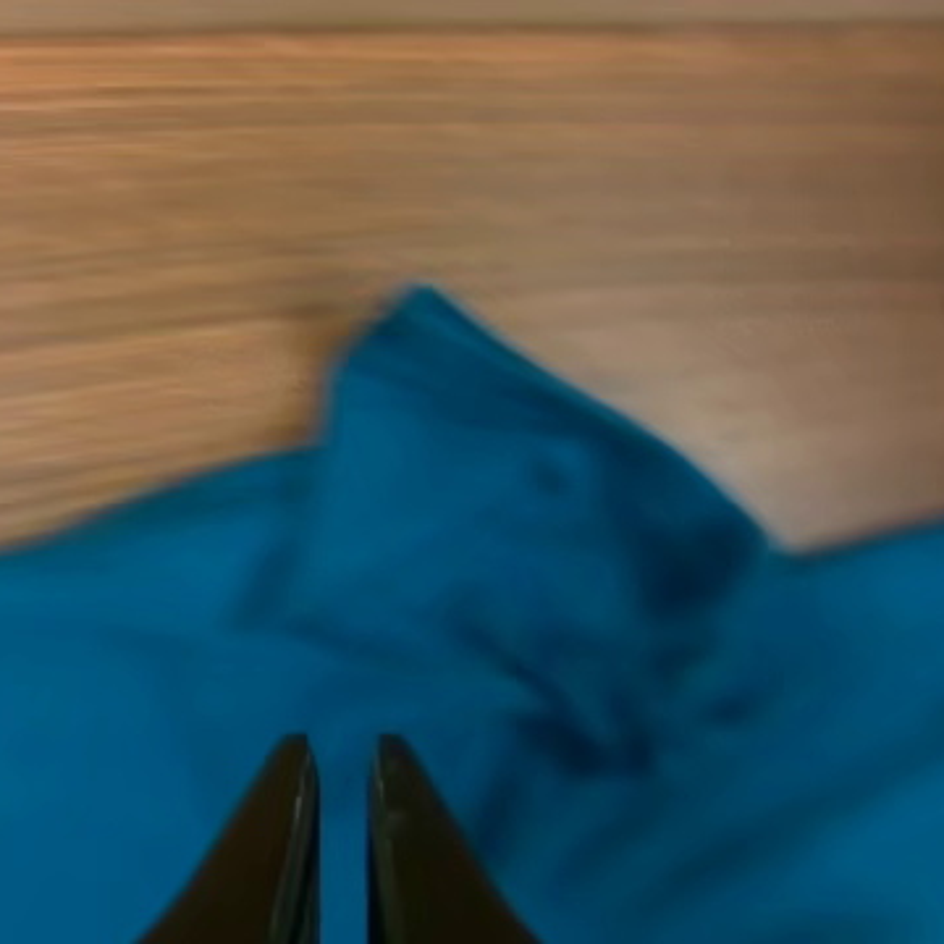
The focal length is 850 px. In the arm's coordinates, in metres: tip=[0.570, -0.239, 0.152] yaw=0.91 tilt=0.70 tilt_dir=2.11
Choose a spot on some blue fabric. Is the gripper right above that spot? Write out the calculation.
Blue fabric: pixel (764, 746)
Where the gripper would land: (182, 689)
Offset right in the picture ≈ 0.201 m
Offset up in the picture ≈ -0.020 m
Picture right, in the arm's axes = (cos(yaw), sin(yaw)) = (cos(0.91), sin(0.91)) = (0.614, 0.790)
Picture up, in the arm's axes = (-sin(yaw), cos(yaw)) = (-0.790, 0.614)
Move = offset right * picture right + offset up * picture up = 0.201 * (0.614, 0.790) + (-0.020) * (-0.790, 0.614) = (0.139, 0.147) m
Goal = tip + move = (0.570, -0.239) + (0.139, 0.147) = (0.709, -0.092) m
Distance to move = sqrt(0.139^2 + 0.147^2) = 0.202 m
Lined up (within 0.02 m)? 0.202 >= 0.02, so no
